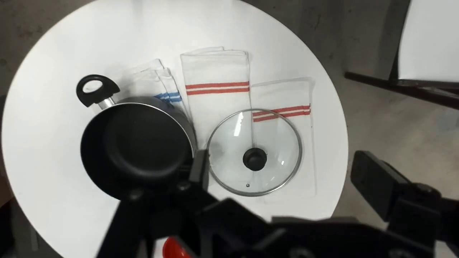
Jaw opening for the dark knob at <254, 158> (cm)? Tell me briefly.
A grasp on the dark knob at <254, 158> requires a jaw opening of about 6cm.

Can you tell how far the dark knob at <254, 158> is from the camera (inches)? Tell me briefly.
The camera is separated from the dark knob at <254, 158> by 25in.

